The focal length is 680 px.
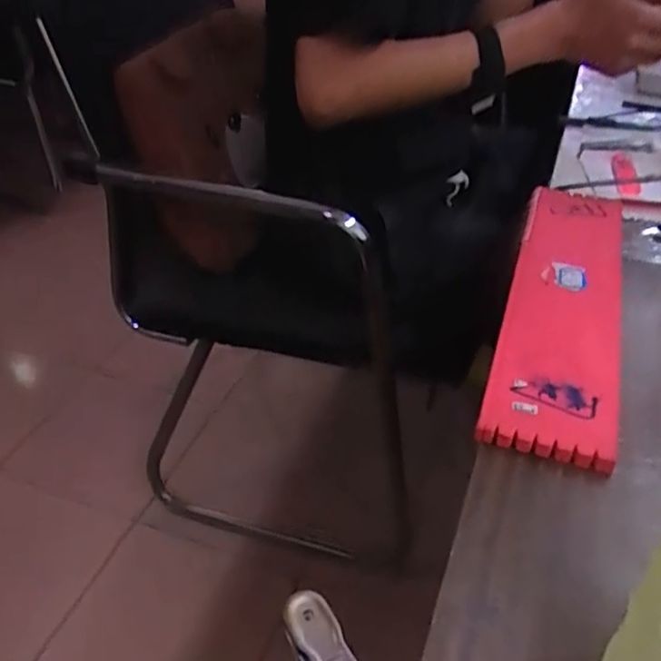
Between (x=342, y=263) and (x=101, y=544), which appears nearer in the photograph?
(x=342, y=263)

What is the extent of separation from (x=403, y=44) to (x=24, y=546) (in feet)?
3.892

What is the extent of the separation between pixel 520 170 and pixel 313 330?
0.343 m

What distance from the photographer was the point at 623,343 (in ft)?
1.558

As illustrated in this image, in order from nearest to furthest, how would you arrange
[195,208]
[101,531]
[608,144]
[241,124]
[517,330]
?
[517,330] < [608,144] < [195,208] < [241,124] < [101,531]

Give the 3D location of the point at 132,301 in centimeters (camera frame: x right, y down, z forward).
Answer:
(-27.7, -4.0, 94.4)

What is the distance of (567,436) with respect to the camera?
401 mm

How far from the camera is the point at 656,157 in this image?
28.45 inches

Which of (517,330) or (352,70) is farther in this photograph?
(352,70)

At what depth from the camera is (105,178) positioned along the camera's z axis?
814 millimetres

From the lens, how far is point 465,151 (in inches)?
33.48

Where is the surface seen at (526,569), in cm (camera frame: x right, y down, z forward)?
(9.8, 12.0, 33.9)

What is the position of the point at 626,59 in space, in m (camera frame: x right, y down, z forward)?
(0.285, -0.260, 0.650)

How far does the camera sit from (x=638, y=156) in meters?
0.722

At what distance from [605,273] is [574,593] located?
288 millimetres

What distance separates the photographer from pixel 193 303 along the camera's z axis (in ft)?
3.022

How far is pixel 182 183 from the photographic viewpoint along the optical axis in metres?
0.796

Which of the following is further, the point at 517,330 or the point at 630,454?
the point at 517,330

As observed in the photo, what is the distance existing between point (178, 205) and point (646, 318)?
560 millimetres

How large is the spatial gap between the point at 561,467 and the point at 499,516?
0.060 meters

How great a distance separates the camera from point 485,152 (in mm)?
883

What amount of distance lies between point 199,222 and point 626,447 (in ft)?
2.006

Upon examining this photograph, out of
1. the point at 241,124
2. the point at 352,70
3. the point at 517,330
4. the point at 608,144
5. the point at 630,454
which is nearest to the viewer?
the point at 630,454
